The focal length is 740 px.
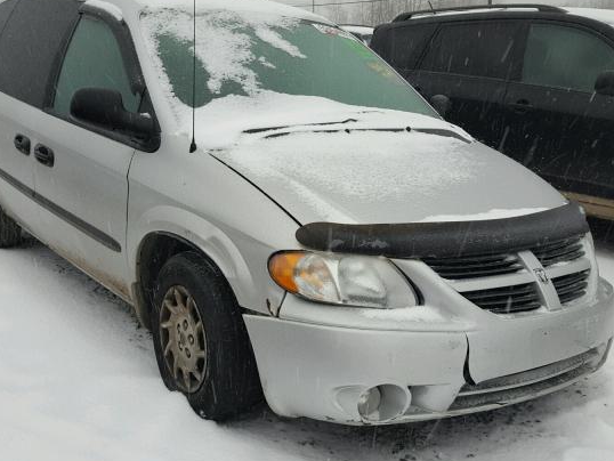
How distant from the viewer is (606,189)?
17.5 feet

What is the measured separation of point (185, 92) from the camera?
3.24m

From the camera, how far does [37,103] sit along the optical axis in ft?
13.3

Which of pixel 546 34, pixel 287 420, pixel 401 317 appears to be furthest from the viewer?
pixel 546 34

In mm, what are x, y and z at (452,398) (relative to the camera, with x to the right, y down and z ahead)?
(492, 569, 2518)

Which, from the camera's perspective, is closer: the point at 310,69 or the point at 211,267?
the point at 211,267

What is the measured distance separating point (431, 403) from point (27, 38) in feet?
10.9

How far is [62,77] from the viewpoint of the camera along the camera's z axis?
3.91 m

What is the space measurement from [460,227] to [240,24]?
1757 mm

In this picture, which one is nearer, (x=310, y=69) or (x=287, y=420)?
(x=287, y=420)

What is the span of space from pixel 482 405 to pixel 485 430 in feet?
1.50

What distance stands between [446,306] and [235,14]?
2039 millimetres

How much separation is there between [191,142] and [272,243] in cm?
69

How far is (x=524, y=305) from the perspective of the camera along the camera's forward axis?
263cm

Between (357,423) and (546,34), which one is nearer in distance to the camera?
(357,423)

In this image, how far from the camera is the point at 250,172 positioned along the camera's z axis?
2.78 m

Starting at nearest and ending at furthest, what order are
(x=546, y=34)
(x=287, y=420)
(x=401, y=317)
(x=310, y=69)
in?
(x=401, y=317) < (x=287, y=420) < (x=310, y=69) < (x=546, y=34)

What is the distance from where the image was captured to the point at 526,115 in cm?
585

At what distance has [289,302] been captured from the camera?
2493mm

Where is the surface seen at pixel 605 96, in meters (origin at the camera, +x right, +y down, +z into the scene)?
(2.14, -0.96, 5.41)

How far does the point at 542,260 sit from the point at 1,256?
11.8 ft

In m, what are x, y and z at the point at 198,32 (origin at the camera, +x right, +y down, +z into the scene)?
(-0.52, -0.94, 3.52)

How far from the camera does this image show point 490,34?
6.38 meters
